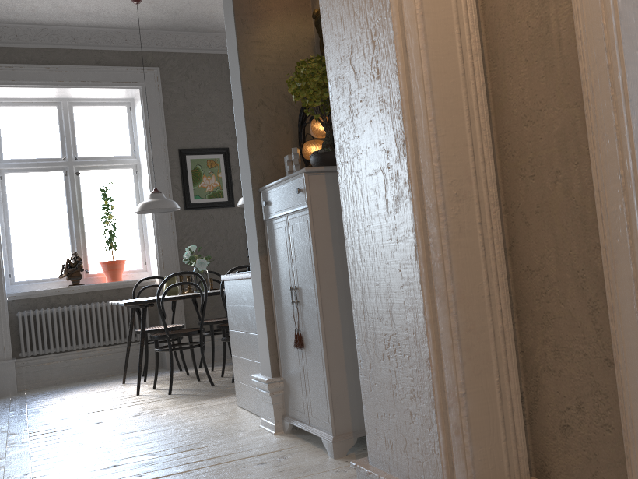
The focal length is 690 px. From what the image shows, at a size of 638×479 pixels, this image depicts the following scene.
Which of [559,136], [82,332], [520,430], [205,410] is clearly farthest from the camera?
[82,332]

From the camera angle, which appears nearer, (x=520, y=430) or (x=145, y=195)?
(x=520, y=430)

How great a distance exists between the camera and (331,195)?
10.3 feet

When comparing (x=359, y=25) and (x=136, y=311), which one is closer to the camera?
(x=359, y=25)

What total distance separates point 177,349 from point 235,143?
8.64ft

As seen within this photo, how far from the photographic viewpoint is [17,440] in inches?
164

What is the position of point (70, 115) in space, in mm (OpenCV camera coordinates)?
(-2476, -1233, 6954)

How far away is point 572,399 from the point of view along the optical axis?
1.47 metres

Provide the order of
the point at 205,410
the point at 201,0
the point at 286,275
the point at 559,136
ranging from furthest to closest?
the point at 201,0 → the point at 205,410 → the point at 286,275 → the point at 559,136

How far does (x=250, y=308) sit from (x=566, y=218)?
9.18 feet

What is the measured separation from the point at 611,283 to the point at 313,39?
2907 mm

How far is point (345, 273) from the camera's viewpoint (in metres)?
3.13

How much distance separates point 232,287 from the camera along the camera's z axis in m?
4.35

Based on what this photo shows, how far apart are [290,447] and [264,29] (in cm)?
219

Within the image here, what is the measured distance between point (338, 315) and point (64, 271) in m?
4.34

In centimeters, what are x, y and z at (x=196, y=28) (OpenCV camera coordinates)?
(-121, -208, 686)

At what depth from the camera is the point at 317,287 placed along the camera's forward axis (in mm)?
3070

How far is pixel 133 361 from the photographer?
268 inches

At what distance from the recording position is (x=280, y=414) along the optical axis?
3.61 meters

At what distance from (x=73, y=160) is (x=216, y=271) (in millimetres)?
1782

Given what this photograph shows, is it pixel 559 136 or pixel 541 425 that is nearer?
pixel 559 136

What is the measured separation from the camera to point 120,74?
6.76m

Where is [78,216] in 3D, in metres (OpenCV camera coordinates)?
(-2.37, -0.23, 6.89)
